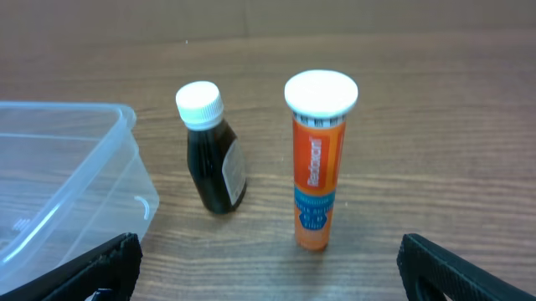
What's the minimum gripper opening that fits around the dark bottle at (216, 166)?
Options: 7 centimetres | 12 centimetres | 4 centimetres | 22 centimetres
4 centimetres
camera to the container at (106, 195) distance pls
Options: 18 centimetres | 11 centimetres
18 centimetres
